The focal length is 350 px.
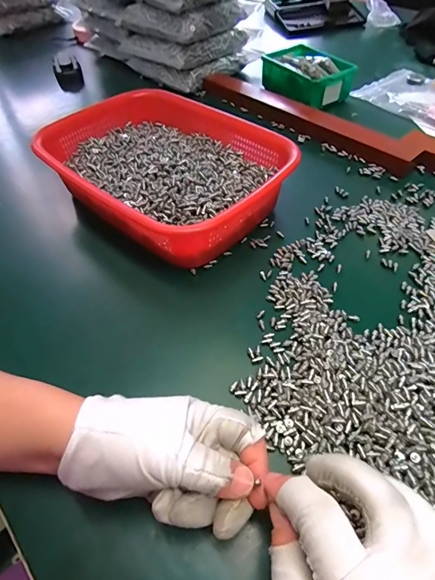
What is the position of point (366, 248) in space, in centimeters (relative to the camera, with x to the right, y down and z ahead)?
(16.5, -4.6, 38.4)

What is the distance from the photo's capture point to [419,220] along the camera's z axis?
40.5cm

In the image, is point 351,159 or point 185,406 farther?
point 351,159

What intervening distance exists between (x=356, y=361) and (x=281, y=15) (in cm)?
95.7

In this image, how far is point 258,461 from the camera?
0.206 m

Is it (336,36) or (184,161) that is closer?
(184,161)

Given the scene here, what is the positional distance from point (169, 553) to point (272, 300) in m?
0.214

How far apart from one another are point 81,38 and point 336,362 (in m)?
0.957

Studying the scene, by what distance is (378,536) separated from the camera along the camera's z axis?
0.486 feet

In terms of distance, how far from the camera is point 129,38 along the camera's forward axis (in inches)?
26.76

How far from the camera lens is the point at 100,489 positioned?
0.658 ft

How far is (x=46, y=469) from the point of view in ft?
0.734

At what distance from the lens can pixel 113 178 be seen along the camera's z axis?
1.334 ft

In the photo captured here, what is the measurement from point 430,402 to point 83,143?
0.473m

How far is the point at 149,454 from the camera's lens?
7.48 inches

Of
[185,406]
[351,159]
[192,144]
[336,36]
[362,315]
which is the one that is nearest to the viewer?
[185,406]

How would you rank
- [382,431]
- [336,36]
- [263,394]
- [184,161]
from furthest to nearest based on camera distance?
[336,36] > [184,161] > [263,394] > [382,431]

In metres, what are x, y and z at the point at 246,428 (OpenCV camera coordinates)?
(0.018, 0.086, 0.216)

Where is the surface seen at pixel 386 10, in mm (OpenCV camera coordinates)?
(419, -693, 859)

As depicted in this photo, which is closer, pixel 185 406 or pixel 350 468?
pixel 350 468

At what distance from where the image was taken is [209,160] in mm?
423

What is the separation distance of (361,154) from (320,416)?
0.394m

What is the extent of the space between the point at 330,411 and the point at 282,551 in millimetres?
112
